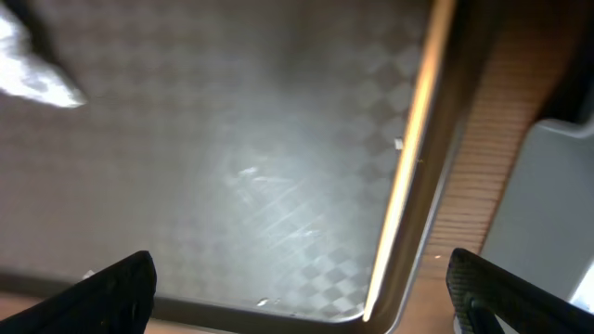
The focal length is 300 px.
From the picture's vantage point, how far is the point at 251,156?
17.7 centimetres

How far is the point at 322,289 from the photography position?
0.212m

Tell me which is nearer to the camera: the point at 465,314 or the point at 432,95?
the point at 465,314

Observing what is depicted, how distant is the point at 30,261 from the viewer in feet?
0.779

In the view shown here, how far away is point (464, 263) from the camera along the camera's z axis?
87 mm

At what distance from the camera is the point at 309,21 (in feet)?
0.474

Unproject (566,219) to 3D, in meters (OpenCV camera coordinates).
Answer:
(0.118, 0.023, 0.129)

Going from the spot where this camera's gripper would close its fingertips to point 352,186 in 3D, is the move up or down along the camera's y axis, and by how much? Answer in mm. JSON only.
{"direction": "up", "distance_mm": 23}

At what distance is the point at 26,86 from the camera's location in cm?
16.3

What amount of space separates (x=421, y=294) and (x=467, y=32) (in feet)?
0.538

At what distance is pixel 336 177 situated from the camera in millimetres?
176

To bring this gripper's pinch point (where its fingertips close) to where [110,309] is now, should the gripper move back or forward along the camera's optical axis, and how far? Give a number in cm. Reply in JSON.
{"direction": "back", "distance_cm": 2.0}

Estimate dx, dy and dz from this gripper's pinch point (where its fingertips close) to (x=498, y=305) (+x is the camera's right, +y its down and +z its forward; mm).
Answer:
(50, -1, -22)

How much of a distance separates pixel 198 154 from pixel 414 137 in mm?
123

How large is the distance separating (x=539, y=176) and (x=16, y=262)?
36.3cm

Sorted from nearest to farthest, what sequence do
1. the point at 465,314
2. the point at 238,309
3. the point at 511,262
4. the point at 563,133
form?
the point at 465,314 → the point at 563,133 → the point at 511,262 → the point at 238,309

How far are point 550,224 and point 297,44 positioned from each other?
146 mm

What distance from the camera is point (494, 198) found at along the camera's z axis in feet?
0.558

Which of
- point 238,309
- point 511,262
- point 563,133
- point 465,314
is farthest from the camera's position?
point 238,309

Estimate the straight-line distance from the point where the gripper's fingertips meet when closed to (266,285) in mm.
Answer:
134

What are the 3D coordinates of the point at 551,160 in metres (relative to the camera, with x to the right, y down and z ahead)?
(0.120, -0.003, 0.138)

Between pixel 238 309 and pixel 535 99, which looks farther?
pixel 238 309

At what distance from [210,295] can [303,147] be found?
0.141 meters

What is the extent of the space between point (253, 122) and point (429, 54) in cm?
9.5

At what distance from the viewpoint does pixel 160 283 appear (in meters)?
0.229

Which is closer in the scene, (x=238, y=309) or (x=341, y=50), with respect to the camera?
(x=341, y=50)

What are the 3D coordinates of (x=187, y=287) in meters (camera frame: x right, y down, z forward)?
(-0.081, 0.092, 0.228)
